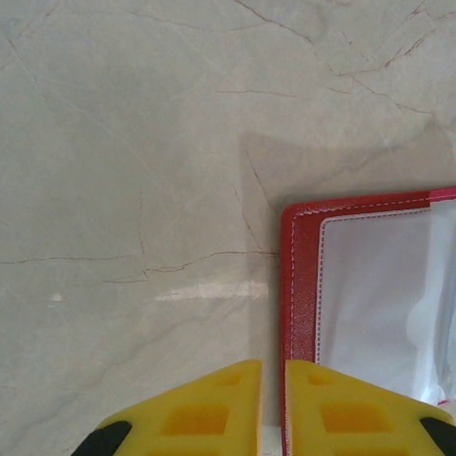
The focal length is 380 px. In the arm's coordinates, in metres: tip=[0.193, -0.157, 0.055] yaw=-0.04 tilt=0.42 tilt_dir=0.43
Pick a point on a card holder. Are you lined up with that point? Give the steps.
Card holder: at (394, 292)
Spot straight below the gripper: (229, 310)
Error right in the picture ≈ 0.062 m
Error up in the picture ≈ -0.002 m
Picture right, in the arm's axes = (cos(yaw), sin(yaw)) = (cos(-0.04), sin(-0.04)) = (0.999, -0.040)
Picture up, in the arm's axes = (-sin(yaw), cos(yaw)) = (0.040, 0.999)
Move = error right × picture right + error up × picture up = 0.062 × (0.999, -0.040) + (-0.002) × (0.040, 0.999) = (0.062, -0.004) m
Goal = tip + move = (0.193, -0.157) + (0.062, -0.004) = (0.255, -0.161) m
Length of the move = √(0.062² + (-0.004)²) = 0.062 m
Lined up (within 0.02 m)? 0.062 ≥ 0.02, so no
